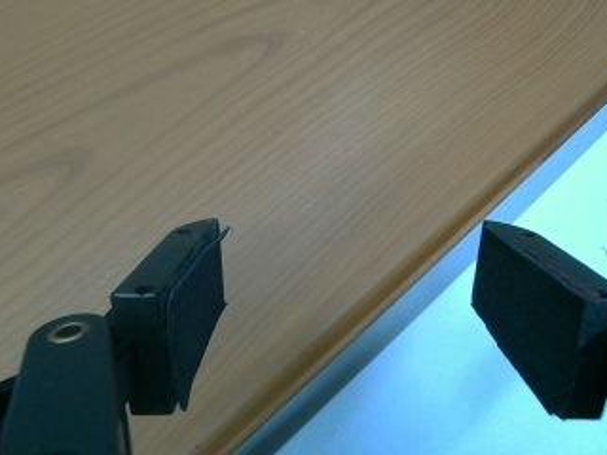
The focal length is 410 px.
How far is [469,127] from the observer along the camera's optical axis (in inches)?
6.65

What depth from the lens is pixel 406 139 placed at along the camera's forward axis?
0.167 metres

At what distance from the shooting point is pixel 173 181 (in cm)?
16.0

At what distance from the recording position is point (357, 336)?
12.6 centimetres

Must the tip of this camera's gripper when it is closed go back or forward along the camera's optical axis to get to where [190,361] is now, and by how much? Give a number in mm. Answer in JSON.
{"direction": "back", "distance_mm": 35}

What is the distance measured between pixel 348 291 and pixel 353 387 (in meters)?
0.031

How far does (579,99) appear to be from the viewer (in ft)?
0.572

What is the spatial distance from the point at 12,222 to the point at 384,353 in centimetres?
14.3

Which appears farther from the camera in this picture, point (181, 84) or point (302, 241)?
point (181, 84)

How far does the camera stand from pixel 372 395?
0.130 meters

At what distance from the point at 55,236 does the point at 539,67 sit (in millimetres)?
213

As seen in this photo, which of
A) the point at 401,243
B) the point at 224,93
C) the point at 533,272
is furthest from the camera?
the point at 224,93

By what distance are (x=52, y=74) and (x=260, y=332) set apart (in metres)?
0.149

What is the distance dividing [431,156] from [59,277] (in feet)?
0.477

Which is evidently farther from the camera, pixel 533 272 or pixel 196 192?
pixel 196 192

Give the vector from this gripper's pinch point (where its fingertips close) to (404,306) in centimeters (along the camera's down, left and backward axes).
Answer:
(1.9, -2.3, -2.6)

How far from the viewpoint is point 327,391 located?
0.424 feet

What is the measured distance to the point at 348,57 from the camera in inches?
7.29

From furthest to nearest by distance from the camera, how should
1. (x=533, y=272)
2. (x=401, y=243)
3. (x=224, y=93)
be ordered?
(x=224, y=93) → (x=401, y=243) → (x=533, y=272)

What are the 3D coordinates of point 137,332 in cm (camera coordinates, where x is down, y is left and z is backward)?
(1.7, 2.7, -6.8)

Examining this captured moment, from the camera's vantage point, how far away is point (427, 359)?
134 mm

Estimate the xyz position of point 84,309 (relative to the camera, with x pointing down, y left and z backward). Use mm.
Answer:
(28, 74, -140)

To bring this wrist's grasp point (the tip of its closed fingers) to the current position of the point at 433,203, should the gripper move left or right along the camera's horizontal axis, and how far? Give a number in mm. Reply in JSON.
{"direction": "right", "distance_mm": 38}

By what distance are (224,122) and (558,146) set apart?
0.130 metres

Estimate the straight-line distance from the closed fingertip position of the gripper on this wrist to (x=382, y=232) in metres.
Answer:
0.042

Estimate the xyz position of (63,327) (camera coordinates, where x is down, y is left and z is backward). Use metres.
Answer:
(0.016, 0.039, -0.067)
